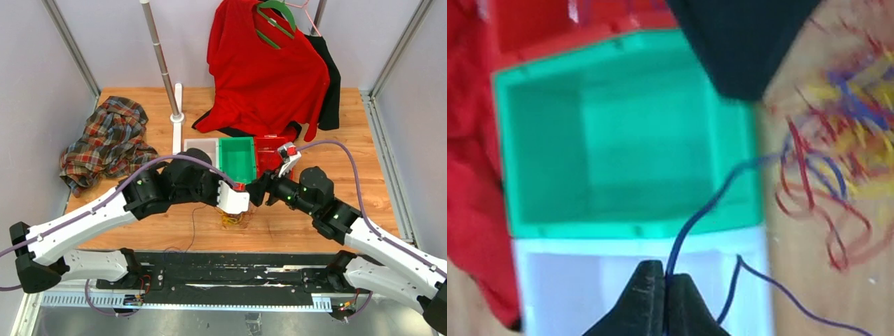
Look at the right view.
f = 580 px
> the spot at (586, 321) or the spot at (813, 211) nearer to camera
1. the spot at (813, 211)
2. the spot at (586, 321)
1
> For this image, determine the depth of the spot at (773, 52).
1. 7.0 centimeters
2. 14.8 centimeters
2
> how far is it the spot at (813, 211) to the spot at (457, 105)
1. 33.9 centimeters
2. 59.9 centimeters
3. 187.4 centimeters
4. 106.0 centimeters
1
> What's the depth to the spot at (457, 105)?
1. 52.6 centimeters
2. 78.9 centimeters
1
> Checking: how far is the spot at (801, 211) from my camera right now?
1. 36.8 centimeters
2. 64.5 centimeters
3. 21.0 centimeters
1
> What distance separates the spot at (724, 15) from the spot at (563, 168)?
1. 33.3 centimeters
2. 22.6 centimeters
1
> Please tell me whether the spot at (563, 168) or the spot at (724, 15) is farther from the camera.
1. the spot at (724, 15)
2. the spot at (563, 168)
2
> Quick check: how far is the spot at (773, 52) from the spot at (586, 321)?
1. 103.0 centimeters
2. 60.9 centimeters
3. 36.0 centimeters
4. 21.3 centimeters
3
